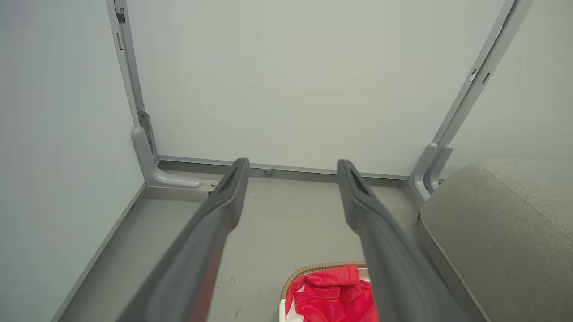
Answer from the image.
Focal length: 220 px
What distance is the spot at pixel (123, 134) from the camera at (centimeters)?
Somewhere near 52.1 centimeters.

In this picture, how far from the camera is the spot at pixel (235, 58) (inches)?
I'd say 23.5 inches.

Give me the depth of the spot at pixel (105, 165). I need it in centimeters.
Estimated at 46.2 centimeters.

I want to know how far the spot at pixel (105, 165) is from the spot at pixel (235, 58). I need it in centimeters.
Best guess: 41.8 centimeters.

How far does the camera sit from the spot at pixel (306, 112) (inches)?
The spot at pixel (306, 112) sits about 27.7 inches away.

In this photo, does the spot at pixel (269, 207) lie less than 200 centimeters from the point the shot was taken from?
Yes

